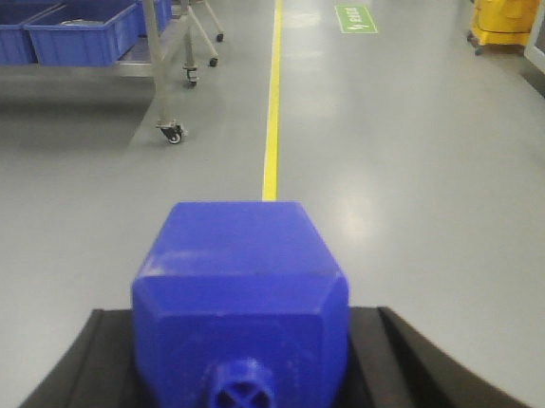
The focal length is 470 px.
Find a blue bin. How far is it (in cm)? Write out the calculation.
Position in the image: (75, 45)
Opposite edges: (29, 33), (139, 33)
Apparent size = 139 - 29 = 110 px
Actual size ≈ 49.0 cm
Distance = focal length × actual size / apparent size = 470 × 49.0 / 110 = 209.4 cm
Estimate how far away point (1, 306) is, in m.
1.434
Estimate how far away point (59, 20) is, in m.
2.130
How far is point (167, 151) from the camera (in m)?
2.141
